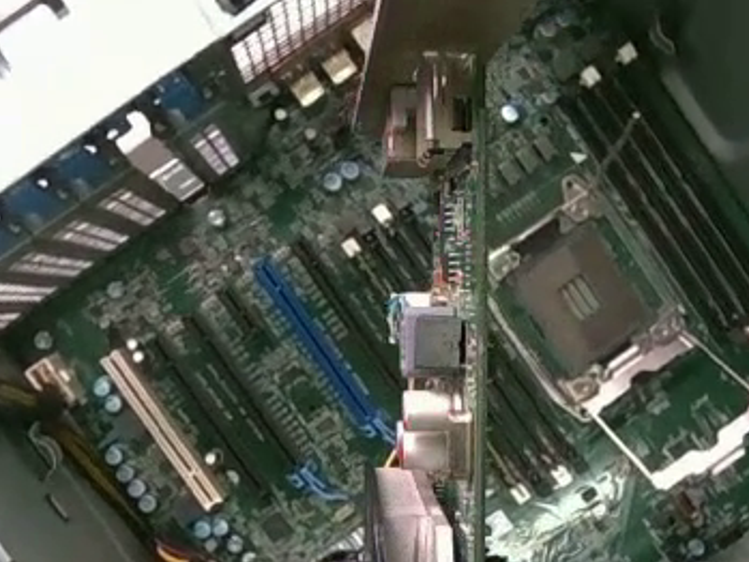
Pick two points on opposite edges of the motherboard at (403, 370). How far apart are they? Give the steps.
Physical span ~ 31.9 cm
Opposite edges: (150, 528), (715, 177)
Span in pixels = sqrt((715 - 150)**2 + (528 - 177)**2) = 665 px
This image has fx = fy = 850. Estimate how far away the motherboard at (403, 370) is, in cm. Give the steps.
Distance = focal length * physical span / span in pixels = 850 * 31.9 / 665 = 40.8 cm
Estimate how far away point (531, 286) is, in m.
0.404
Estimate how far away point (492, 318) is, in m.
0.405
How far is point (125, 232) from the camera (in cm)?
37.3
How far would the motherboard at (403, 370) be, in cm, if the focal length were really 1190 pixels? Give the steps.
Distance = focal length * physical span / span in pixels = 1190 * 31.9 / 665 = 57.1 cm
